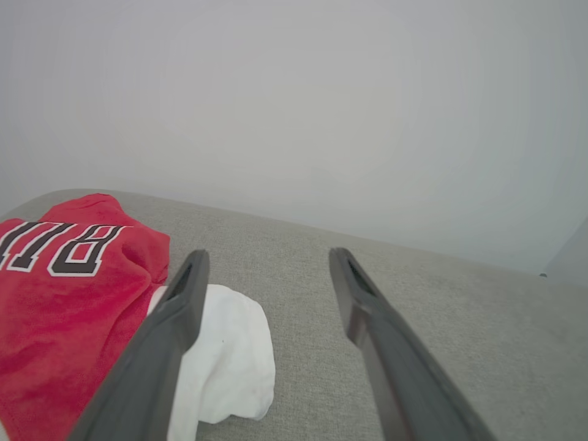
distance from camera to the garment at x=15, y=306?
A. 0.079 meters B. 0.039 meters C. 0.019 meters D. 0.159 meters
D
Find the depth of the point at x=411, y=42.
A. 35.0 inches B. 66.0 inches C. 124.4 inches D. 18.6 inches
D
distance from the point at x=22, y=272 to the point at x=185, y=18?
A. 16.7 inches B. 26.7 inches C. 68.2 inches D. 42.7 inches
A
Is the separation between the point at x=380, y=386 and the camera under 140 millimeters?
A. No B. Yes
B
